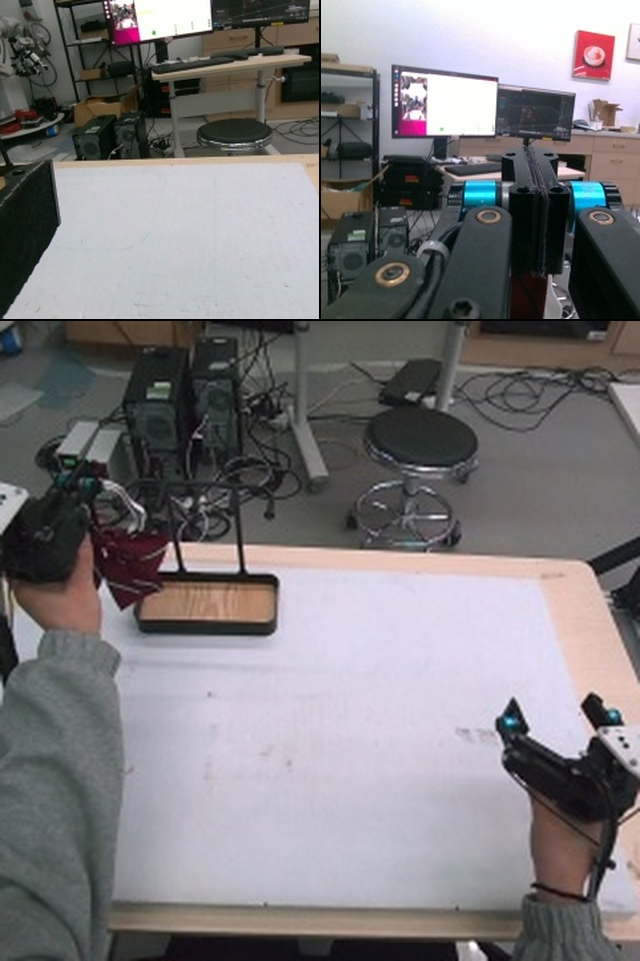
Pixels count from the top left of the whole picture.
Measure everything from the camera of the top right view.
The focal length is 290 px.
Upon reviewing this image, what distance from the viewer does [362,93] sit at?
2840 mm

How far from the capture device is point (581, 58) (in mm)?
3108

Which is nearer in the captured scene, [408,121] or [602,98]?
[408,121]

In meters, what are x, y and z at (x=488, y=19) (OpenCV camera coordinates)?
(0.077, -1.390, 2.853)

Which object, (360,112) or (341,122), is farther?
(341,122)

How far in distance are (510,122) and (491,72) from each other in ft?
4.259

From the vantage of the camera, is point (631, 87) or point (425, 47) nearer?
point (425, 47)

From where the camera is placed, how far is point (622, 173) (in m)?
2.824

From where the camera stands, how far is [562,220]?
0.083 meters

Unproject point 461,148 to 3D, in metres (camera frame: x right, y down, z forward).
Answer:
(-0.158, -0.096, 2.469)

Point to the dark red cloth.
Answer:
(527, 296)

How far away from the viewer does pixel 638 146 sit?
9.250ft

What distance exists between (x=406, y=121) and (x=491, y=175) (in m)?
0.523

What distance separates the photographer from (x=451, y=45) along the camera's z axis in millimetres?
2843

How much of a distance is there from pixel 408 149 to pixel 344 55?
1025mm

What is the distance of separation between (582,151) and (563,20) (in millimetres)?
1434

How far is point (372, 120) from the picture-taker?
8.873 feet

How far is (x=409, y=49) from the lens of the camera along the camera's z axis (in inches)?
109.66
